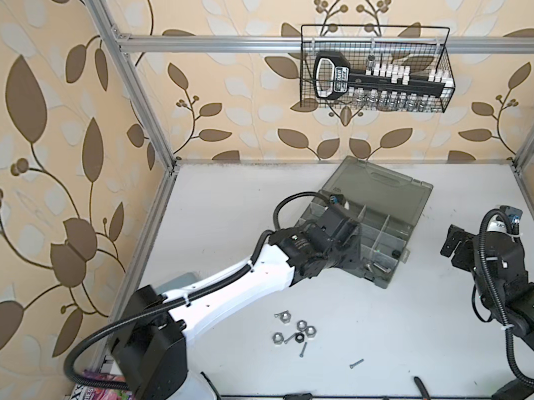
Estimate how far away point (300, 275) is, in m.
0.569
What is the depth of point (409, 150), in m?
1.224
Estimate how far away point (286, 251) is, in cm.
56.2
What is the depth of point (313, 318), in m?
0.895
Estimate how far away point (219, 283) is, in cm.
48.2
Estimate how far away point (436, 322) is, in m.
0.896
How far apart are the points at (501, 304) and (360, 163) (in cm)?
75.0
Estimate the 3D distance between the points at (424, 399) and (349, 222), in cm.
44.5
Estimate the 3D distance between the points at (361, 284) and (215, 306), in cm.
54.8
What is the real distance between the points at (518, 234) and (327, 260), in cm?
32.7
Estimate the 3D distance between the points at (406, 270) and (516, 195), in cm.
47.8
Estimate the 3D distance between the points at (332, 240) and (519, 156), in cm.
91.9
